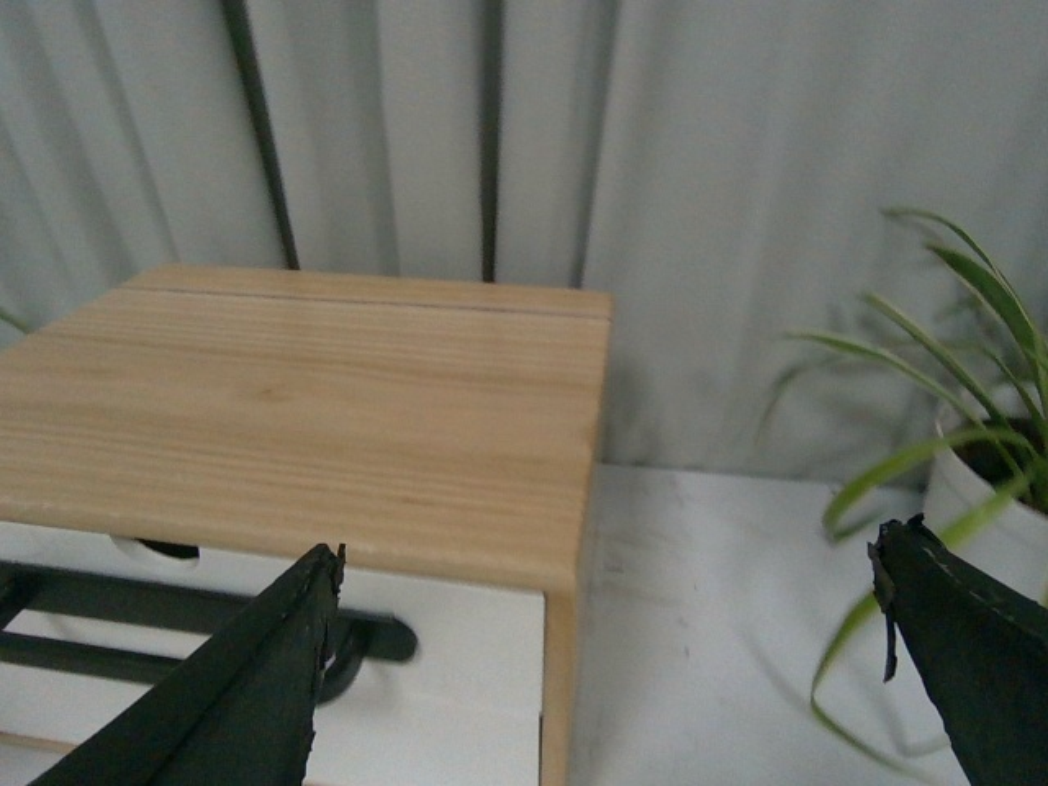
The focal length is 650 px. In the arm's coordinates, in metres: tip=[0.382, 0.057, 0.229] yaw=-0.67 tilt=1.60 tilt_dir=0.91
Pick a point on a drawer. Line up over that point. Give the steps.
Drawer: at (449, 716)
Spot straight below the gripper: below the image
Error right in the image ≈ -0.041 m
Error up in the image ≈ 0.115 m
Image right, in the arm's axes = (cos(yaw), sin(yaw)) = (cos(-0.67), sin(-0.67)) = (0.784, -0.621)
Image up, in the arm's axes = (-sin(yaw), cos(yaw)) = (0.621, 0.784)
Move = error right × image right + error up × image up = -0.041 × (0.784, -0.621) + 0.115 × (0.621, 0.784) = (0.039, 0.116) m
Goal = tip + move = (0.382, 0.057) + (0.039, 0.116) = (0.421, 0.173) m
Length of the move = √(0.039² + 0.116²) = 0.122 m
Already lined up (within 0.02 m)? 0.122 ≥ 0.02, so no
